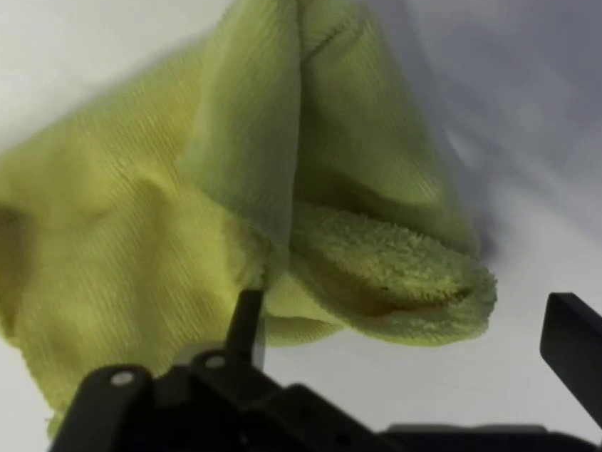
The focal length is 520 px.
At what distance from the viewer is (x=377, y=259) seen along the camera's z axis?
7.19 inches

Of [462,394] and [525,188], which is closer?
[525,188]

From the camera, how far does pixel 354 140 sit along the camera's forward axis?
18.5cm

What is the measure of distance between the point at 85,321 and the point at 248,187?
0.245 feet

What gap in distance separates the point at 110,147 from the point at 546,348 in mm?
159

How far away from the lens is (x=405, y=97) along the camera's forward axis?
182mm

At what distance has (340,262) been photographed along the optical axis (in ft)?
0.603

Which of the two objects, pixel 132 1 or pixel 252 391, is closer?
pixel 252 391

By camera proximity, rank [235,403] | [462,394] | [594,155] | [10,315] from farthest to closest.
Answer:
[462,394] > [594,155] > [10,315] > [235,403]

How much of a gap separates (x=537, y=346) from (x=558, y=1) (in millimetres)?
156

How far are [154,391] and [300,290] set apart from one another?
7.6cm

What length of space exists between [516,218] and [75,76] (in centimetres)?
18.0

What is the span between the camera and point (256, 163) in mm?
157

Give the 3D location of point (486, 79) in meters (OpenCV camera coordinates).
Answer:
(0.068, -0.054, 0.191)

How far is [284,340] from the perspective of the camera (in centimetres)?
21.3

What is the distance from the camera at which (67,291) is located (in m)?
0.180

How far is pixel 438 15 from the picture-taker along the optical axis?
18.1cm

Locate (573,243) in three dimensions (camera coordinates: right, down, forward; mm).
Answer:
(118, 8, 225)

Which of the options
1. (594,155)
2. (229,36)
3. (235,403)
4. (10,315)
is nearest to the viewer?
(235,403)

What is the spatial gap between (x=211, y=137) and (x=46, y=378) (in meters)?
0.102

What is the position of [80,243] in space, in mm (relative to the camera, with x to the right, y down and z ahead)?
(-79, 6, 187)

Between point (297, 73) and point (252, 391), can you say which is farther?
point (297, 73)

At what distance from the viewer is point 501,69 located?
190 millimetres
